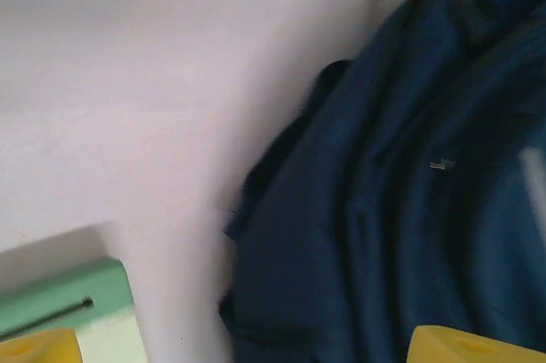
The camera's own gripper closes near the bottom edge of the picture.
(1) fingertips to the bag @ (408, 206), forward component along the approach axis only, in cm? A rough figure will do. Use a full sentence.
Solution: The approach depth from the fingertips to the bag @ (408, 206) is about 9 centimeters.
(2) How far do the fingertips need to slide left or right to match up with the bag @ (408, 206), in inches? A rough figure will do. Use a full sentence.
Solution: The arm's lateral step to align the jaws with the bag @ (408, 206) is 3 inches to the right.
